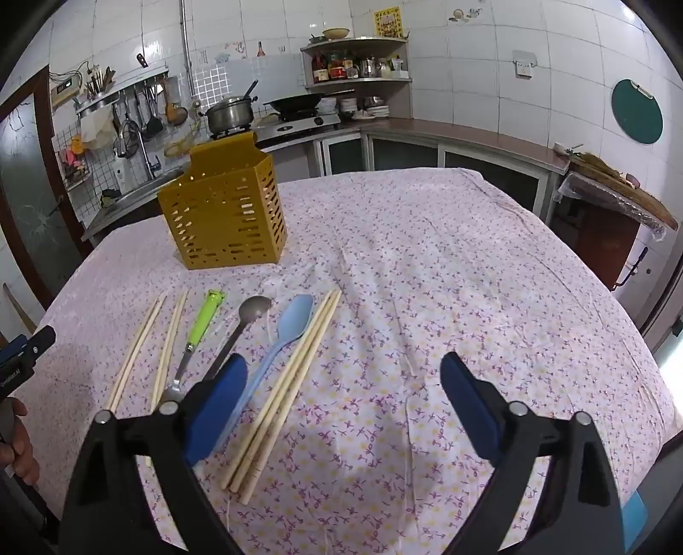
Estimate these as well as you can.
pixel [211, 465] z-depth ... 14.6 centimetres
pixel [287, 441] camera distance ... 16.5 centimetres
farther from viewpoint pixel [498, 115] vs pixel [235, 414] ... Pixel [498, 115]
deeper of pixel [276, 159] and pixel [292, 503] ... Pixel [276, 159]
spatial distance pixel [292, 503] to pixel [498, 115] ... 180.2 centimetres
